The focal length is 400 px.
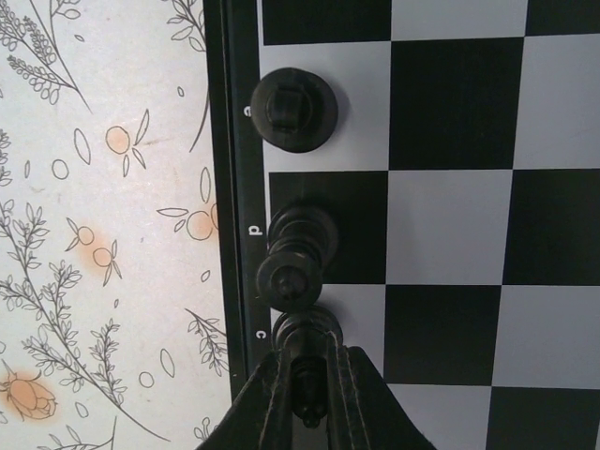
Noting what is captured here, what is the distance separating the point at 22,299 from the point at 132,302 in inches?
1.63

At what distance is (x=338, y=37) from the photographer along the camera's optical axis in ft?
0.33

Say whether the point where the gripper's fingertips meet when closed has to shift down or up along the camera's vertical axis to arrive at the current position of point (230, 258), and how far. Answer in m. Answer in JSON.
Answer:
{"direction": "up", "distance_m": 0.025}

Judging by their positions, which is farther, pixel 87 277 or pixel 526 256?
pixel 87 277

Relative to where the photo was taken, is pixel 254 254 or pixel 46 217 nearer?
pixel 254 254

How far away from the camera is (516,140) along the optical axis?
10.0 centimetres

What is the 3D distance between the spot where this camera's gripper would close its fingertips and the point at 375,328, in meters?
0.03

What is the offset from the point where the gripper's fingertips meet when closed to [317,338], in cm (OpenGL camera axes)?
(0.0, 0.8, -0.1)

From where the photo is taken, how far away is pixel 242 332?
11.9 centimetres

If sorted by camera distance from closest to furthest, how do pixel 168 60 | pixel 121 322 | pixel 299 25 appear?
pixel 299 25, pixel 168 60, pixel 121 322

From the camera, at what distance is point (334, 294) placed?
0.11 metres

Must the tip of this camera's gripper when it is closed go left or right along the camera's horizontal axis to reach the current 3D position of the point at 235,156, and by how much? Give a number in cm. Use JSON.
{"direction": "left", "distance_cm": 2.1}

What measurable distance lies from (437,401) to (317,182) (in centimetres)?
7.5

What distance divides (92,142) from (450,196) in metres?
0.11

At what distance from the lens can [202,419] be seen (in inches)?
5.80

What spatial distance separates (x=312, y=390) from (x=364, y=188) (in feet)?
0.18

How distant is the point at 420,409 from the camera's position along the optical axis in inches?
4.70

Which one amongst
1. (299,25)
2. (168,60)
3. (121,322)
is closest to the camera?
(299,25)

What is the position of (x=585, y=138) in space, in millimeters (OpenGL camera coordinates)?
(71, 22, -98)

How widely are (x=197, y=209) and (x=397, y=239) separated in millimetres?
64

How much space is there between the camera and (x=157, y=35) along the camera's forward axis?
0.12 m

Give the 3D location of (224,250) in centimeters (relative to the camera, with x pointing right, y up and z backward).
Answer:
(-2.1, -0.7, -11.5)

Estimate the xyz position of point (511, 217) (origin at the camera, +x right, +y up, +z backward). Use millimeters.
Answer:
(56, 2, -104)

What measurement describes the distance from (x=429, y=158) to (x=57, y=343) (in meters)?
0.14

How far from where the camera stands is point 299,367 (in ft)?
0.26

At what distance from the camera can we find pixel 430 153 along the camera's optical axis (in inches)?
4.05

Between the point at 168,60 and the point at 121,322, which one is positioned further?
the point at 121,322
